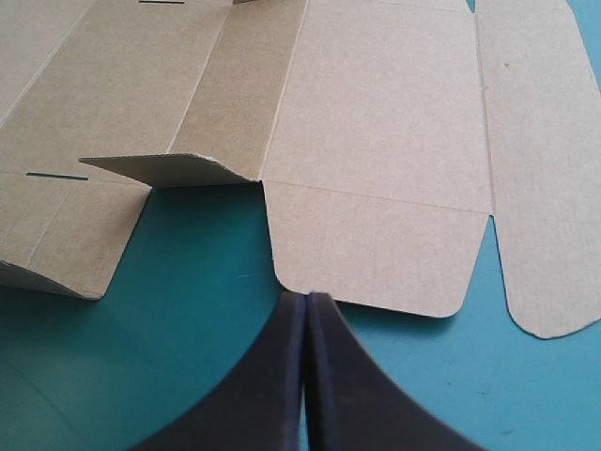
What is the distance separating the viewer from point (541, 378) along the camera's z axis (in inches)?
10.21

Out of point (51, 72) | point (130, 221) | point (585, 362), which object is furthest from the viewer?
point (51, 72)

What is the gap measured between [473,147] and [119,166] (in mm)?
256

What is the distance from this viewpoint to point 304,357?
0.097 meters

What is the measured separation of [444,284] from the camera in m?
0.290

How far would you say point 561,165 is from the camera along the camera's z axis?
0.344 metres

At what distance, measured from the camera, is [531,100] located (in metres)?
0.384

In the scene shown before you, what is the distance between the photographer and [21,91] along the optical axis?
42.3 centimetres

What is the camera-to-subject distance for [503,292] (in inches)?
11.39

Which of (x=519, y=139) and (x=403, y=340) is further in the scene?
(x=519, y=139)

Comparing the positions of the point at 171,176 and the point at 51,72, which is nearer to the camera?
the point at 171,176

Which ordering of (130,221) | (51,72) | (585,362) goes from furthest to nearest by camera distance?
(51,72) → (130,221) → (585,362)

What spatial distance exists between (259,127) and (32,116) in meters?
0.201

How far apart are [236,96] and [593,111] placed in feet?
0.955

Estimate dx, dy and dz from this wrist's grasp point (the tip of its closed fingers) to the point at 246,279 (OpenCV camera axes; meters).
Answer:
(-0.036, 0.017, 0.181)

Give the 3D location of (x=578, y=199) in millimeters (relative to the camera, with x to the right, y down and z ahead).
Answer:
(195, -3, 327)

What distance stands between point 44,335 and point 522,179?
33.7cm

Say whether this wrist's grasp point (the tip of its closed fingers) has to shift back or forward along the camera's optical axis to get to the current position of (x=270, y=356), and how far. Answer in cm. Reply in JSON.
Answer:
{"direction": "back", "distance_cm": 3.6}

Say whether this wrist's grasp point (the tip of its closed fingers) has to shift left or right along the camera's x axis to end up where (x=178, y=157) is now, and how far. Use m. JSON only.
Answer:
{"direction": "left", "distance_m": 0.073}

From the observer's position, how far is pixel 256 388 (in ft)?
0.249

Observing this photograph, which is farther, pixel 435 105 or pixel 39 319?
pixel 435 105

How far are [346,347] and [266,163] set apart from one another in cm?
27.4

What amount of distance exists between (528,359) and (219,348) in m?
0.178

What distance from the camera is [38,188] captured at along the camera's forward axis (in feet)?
1.179

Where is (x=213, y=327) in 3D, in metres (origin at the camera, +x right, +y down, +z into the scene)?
(-0.053, 0.076, 0.286)

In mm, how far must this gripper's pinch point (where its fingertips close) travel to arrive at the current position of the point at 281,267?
180

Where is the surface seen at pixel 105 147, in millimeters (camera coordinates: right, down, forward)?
(-157, -45, 378)
